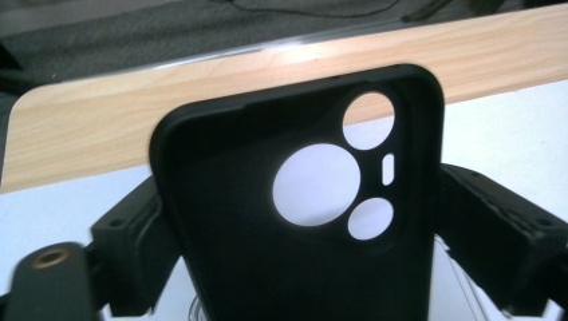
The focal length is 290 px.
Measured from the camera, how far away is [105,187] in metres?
0.19

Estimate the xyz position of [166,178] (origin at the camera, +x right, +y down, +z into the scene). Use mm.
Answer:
(-28, 4, 68)

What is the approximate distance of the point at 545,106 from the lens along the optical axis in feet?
0.77

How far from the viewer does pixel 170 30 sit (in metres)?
1.18

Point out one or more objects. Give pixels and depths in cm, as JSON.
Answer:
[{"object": "black phone case", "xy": [268, 221], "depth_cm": 7.9}]

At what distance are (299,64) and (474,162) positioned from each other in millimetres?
160

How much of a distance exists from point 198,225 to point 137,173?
139 mm

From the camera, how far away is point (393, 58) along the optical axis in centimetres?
26.7

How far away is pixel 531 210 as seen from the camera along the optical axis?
6.6 cm

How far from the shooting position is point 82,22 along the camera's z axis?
117.6 cm

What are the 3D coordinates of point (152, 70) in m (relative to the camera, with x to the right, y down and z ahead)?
(-0.115, -0.078, 0.251)

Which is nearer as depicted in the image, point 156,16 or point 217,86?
point 217,86

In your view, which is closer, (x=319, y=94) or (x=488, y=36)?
(x=319, y=94)

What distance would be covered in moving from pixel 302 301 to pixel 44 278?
67mm

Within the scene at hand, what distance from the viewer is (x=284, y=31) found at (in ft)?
3.98

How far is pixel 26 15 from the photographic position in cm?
117.4

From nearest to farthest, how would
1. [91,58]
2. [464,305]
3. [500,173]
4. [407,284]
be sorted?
[407,284]
[464,305]
[500,173]
[91,58]

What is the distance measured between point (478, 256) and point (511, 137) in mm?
195
